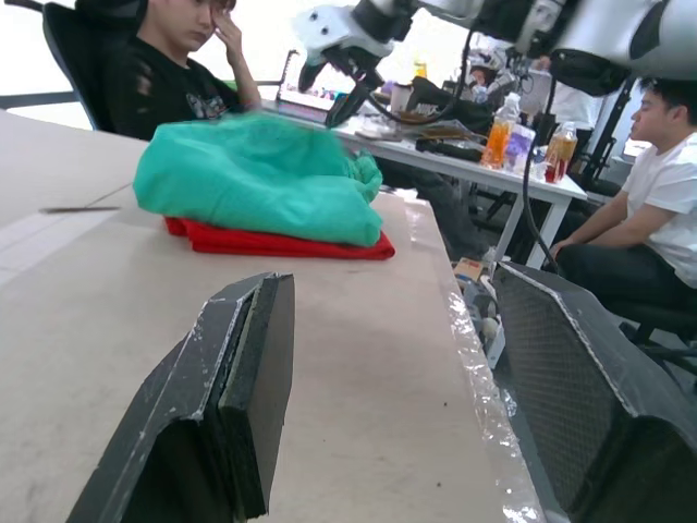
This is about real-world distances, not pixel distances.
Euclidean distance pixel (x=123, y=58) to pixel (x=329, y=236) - 78.7 cm
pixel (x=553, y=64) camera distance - 32.5 cm
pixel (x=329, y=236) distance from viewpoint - 42.6 cm
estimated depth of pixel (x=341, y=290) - 38.4 cm
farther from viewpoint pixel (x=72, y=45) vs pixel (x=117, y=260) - pixel (x=72, y=45)
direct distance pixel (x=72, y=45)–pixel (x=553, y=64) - 97.1 cm
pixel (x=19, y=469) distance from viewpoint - 19.0 cm
